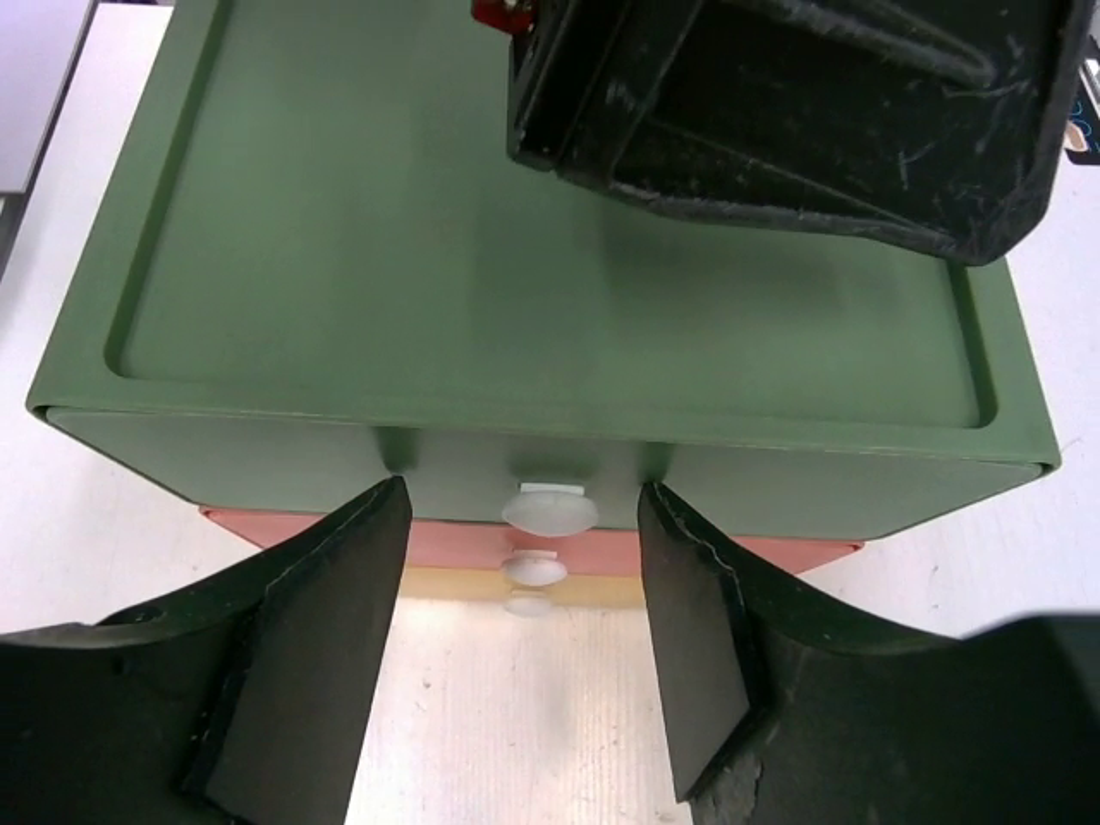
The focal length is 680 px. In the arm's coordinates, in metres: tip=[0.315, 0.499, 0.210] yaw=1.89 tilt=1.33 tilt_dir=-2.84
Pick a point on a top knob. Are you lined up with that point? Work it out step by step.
Top knob: at (550, 511)
Where the gripper would land if it went straight down: (521, 497)
Offset right in the image: about 0.006 m
Offset up in the image: about -0.003 m
Image right, in the arm's axes = (cos(yaw), sin(yaw)) = (cos(1.89), sin(1.89)) = (-0.314, 0.949)
Image up, in the arm's axes = (-sin(yaw), cos(yaw)) = (-0.949, -0.314)
Move = offset right * image right + offset up * image up = 0.006 * (-0.314, 0.949) + (-0.003) * (-0.949, -0.314) = (0.001, 0.007) m
Target = tip + move = (0.315, 0.499) + (0.001, 0.007) = (0.316, 0.506) m
Length of the move = sqrt(0.001^2 + 0.007^2) = 0.007 m
Lined up (within 0.02 m)? 0.007 < 0.02, so yes
